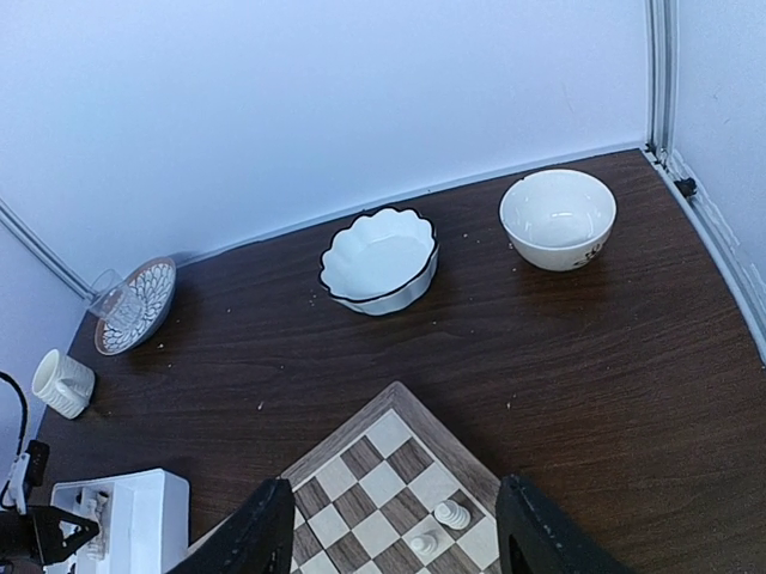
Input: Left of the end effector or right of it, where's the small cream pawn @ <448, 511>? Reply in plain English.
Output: Measured against the claw, the small cream pawn @ <448, 511> lies right.
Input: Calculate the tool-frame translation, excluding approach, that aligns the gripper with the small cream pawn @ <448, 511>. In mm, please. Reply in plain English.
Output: Aligning the claw with the small cream pawn @ <448, 511> in the gripper frame takes 40 mm to the right and 165 mm down.
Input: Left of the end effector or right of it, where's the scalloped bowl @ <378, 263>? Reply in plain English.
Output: Measured against the claw, the scalloped bowl @ <378, 263> lies left.
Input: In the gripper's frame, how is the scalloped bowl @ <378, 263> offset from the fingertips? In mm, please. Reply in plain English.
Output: In gripper coordinates, the offset from the fingertips to the scalloped bowl @ <378, 263> is 15 mm to the left, 86 mm down and 393 mm forward.
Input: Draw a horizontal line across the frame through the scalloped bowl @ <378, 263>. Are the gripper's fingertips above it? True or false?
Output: False.
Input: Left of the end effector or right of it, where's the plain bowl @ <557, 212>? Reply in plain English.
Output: Measured against the claw, the plain bowl @ <557, 212> lies right.
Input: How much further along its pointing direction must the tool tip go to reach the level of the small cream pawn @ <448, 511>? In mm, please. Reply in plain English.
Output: Along where the gripper points, the separation between its tips and the small cream pawn @ <448, 511> is 108 mm.
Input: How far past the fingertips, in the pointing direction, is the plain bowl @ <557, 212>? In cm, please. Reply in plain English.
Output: The forward distance from the fingertips along the approach axis to the plain bowl @ <557, 212> is 34.6 cm.
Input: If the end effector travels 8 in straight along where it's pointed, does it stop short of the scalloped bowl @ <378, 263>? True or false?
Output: true
